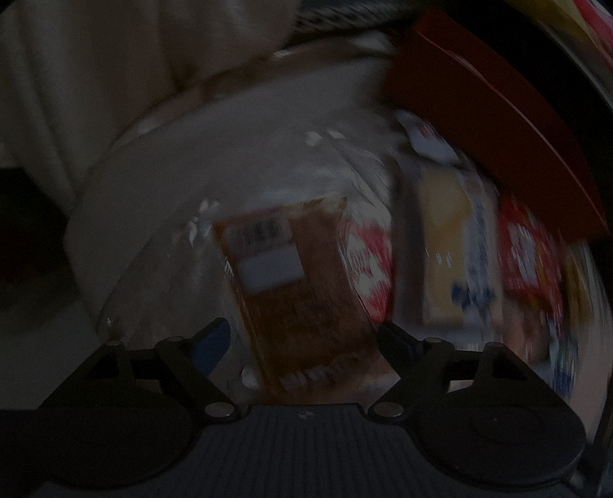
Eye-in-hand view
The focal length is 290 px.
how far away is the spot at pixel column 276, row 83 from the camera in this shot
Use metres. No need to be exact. 0.21 m
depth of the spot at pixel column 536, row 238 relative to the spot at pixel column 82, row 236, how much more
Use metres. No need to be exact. 0.05 m
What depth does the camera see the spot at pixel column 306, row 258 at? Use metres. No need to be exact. 0.15 m
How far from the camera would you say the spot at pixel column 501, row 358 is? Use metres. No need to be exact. 0.08 m
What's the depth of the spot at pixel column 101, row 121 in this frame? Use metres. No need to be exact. 0.16 m
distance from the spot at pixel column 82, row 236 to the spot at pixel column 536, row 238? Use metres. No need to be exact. 0.39 m
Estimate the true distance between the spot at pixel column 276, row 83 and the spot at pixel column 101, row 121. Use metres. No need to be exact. 0.15 m
